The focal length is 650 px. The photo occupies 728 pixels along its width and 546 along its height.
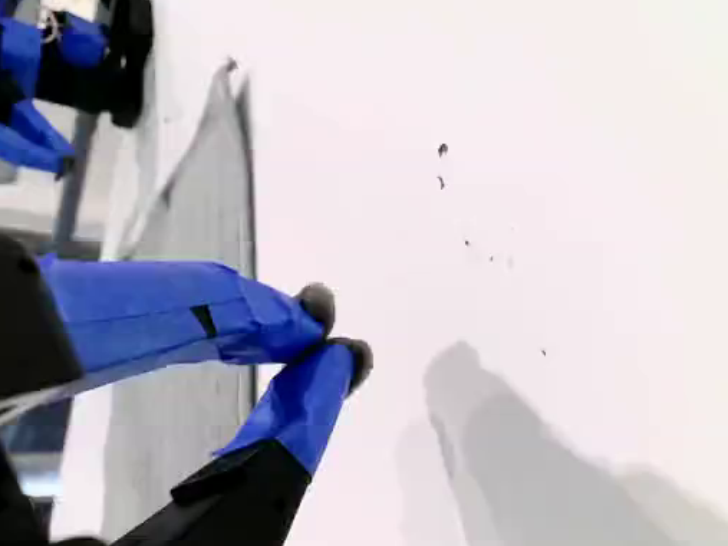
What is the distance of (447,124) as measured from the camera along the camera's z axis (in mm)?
163

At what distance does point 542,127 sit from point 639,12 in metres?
0.028

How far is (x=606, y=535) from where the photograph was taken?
0.108 m

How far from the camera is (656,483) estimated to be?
0.102 metres

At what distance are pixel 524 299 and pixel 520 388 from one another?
0.060 ft

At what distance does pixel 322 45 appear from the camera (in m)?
0.232

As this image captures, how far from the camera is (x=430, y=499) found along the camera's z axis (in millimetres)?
146

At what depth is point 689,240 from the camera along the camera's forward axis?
0.342 ft

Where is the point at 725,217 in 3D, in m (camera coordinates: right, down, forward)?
(0.056, -0.009, 0.100)

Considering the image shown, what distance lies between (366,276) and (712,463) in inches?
4.15

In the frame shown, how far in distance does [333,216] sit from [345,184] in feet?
0.041

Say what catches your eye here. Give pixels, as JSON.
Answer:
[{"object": "towel", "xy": [200, 230]}]

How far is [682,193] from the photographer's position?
0.106 meters

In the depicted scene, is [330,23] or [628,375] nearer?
[628,375]

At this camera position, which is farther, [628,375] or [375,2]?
[375,2]

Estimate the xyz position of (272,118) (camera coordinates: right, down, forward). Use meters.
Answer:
(-0.038, -0.063, 0.269)

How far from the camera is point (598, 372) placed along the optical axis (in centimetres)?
11.5

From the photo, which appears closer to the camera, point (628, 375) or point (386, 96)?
point (628, 375)
